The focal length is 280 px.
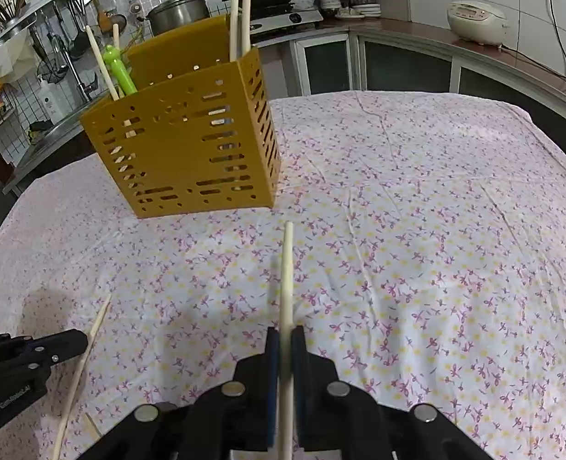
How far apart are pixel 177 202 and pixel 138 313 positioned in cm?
11.0

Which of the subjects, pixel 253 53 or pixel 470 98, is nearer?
pixel 253 53

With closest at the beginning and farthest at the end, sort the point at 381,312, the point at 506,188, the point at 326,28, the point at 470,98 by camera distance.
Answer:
the point at 381,312, the point at 506,188, the point at 470,98, the point at 326,28

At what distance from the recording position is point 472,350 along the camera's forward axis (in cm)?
13.5

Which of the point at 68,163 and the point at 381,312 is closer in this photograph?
the point at 381,312

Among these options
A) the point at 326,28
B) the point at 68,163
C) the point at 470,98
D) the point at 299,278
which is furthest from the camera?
the point at 326,28

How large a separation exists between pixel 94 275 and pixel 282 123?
282 mm

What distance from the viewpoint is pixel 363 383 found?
139 millimetres

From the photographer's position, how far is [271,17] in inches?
36.32

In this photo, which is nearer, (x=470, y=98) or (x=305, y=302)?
(x=305, y=302)

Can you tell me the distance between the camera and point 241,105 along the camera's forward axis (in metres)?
0.184

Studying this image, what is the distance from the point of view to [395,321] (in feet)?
0.525

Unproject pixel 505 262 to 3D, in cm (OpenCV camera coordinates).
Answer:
(17.3, 2.0, 17.0)

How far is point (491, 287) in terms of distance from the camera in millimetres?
159

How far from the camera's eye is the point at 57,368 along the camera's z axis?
0.166 m

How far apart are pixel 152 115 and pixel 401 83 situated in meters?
1.201

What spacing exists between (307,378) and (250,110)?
17.5 cm

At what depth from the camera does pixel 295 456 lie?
11.6 cm

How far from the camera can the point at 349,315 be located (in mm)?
170

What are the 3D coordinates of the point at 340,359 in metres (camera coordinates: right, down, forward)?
(0.034, 0.075, 0.151)

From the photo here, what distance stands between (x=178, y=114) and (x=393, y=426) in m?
0.220

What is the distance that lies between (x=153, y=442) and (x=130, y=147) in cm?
22.7

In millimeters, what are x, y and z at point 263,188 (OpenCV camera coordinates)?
(-17, -35, 237)
